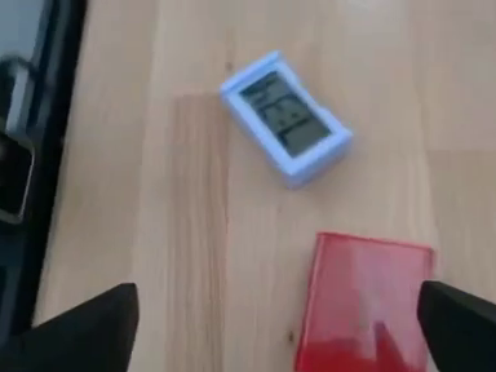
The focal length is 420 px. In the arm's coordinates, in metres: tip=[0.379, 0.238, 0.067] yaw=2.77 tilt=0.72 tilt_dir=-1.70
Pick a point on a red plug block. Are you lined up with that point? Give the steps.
Red plug block: pixel (368, 310)
Where the gripper would land if it went straight down: (301, 325)
Offset right in the picture ≈ 0.024 m
Offset up in the picture ≈ 0.004 m
Picture right, in the arm's axes = (cos(yaw), sin(yaw)) = (cos(2.77), sin(2.77)) = (-0.932, 0.363)
Picture up, in the arm's axes = (-sin(yaw), cos(yaw)) = (-0.363, -0.932)
Move = offset right × picture right + offset up × picture up = 0.024 × (-0.932, 0.363) + 0.004 × (-0.363, -0.932) = (-0.024, 0.005) m
Target = tip + move = (0.379, 0.238) + (-0.024, 0.005) = (0.355, 0.243) m
Distance to move = √((-0.024)² + 0.005²) = 0.025 m
Lined up (within 0.02 m)? 0.025 ≥ 0.02, so no
